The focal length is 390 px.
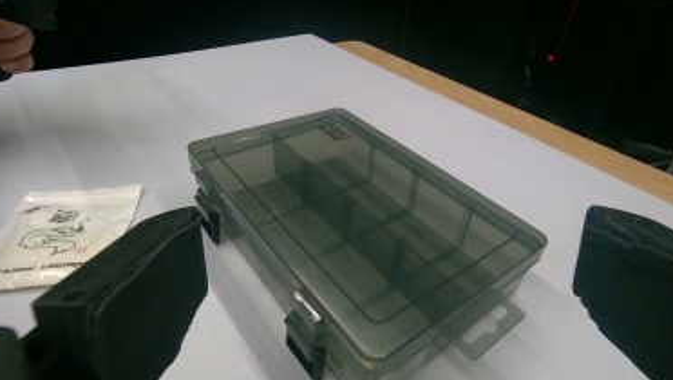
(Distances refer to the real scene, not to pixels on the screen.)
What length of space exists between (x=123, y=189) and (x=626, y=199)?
41.3cm

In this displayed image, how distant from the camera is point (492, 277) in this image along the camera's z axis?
189 mm

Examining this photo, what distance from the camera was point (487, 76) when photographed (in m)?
1.60

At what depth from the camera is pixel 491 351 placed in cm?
20.8

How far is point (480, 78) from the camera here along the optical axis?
1622 millimetres

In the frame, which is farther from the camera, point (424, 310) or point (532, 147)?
point (532, 147)

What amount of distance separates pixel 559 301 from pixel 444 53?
5.228ft

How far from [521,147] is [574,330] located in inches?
8.50

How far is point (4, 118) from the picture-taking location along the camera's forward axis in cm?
38.6

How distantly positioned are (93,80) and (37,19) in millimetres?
209

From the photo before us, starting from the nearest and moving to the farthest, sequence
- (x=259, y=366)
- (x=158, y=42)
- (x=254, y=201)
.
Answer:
(x=259, y=366)
(x=254, y=201)
(x=158, y=42)

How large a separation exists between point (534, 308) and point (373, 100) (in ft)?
1.00

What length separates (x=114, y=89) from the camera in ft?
1.49

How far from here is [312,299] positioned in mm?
174

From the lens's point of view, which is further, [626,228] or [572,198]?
[572,198]

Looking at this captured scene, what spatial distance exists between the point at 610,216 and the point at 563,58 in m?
1.91

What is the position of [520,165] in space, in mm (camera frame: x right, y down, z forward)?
(174, -23, 363)

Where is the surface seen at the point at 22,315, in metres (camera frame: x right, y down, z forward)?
(-0.168, 0.068, 0.216)

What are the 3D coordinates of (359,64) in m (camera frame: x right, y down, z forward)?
(0.033, -0.181, 0.567)

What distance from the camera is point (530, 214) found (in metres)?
0.31

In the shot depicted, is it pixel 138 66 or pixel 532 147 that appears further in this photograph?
pixel 138 66

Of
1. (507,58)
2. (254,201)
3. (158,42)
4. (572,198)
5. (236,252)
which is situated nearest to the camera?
(254,201)

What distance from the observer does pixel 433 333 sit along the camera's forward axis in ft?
0.55
